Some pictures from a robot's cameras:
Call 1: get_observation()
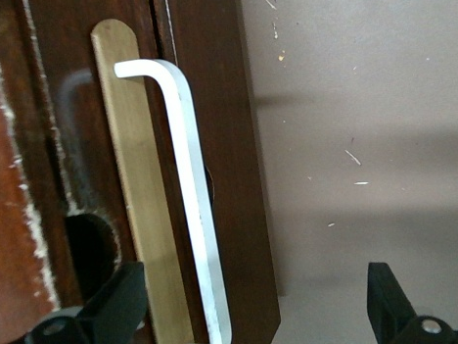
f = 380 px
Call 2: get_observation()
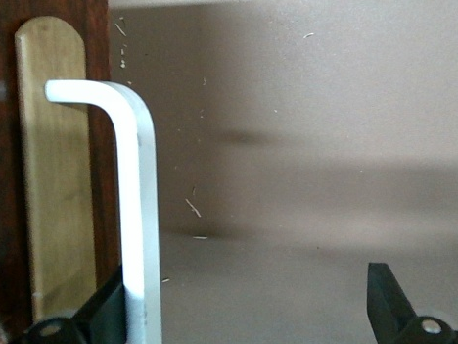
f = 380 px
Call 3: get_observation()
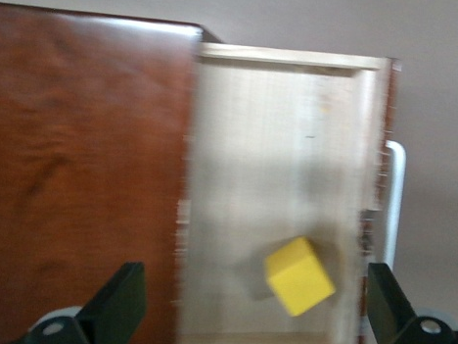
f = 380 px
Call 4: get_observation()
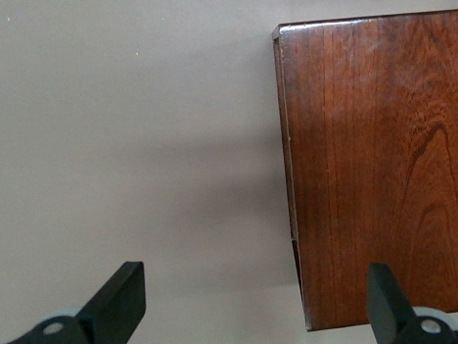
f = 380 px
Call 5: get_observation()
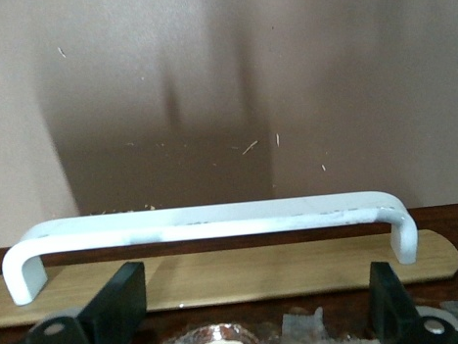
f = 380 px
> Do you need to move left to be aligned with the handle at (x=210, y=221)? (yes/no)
yes
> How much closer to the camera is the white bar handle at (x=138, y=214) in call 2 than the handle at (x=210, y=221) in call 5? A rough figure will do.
3 centimetres
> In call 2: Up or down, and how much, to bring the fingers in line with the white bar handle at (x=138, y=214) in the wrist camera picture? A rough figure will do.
up: 4 centimetres
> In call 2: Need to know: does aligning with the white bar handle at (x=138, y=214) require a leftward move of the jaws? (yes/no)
yes
